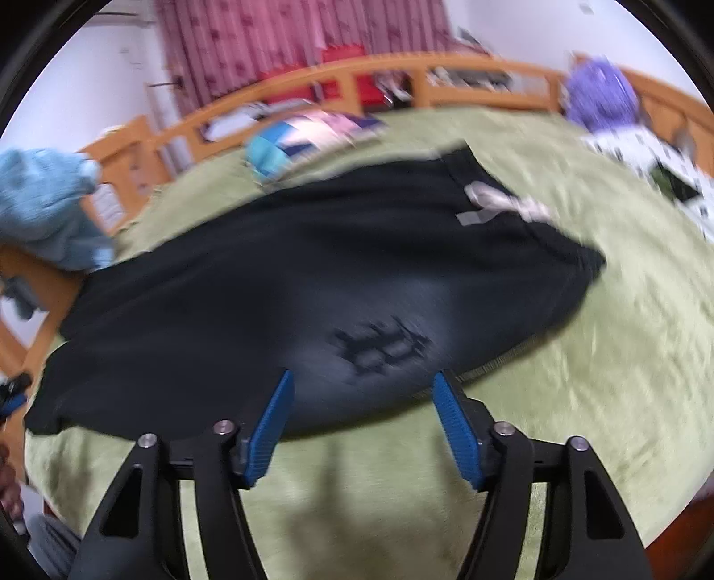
- the spot at pixel (500, 198) camera distance: 30.0 cm.
- farther from lens, the spot at pixel (203, 399) or the spot at pixel (402, 117): The spot at pixel (402, 117).
- depth to the spot at pixel (161, 206): 73.0 cm.
- depth at the spot at pixel (313, 403): 17.9 cm.
